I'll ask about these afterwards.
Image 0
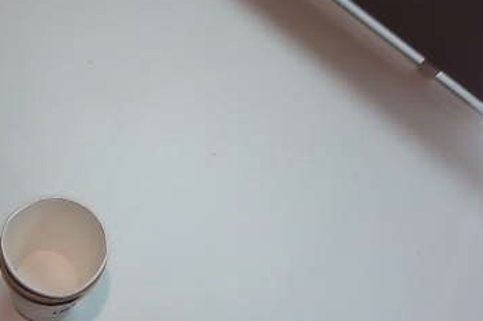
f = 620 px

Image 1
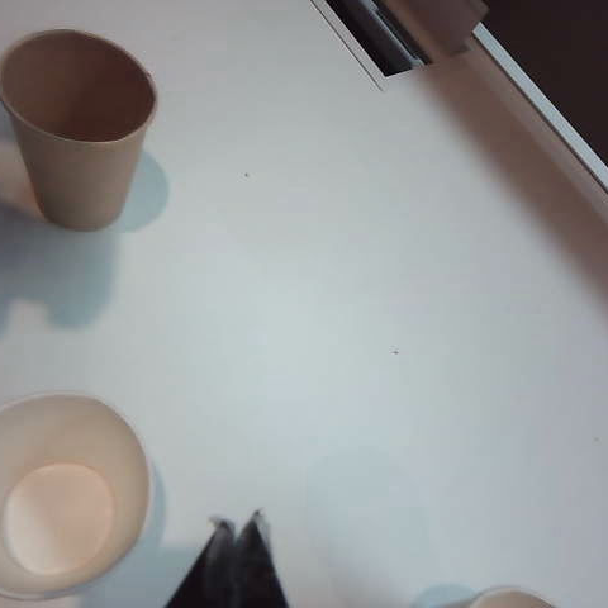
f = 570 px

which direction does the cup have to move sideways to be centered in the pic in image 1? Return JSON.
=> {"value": "right"}
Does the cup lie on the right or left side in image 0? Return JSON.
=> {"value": "left"}
